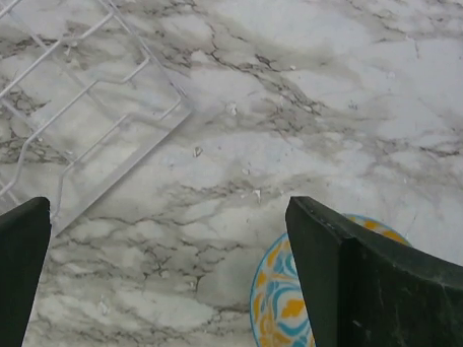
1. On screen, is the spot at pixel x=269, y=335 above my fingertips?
No.
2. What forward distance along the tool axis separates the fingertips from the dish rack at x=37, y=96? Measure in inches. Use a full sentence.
For the fingertips to be even with the dish rack at x=37, y=96, the arm must advance 6.7 in.
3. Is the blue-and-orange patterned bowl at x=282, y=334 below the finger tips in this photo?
Yes.
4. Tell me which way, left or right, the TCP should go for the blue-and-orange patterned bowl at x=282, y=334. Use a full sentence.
Horizontally, the blue-and-orange patterned bowl at x=282, y=334 is offset from the gripper to the right.
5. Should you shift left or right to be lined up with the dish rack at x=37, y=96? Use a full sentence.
Horizontally, the dish rack at x=37, y=96 is offset from the gripper to the left.
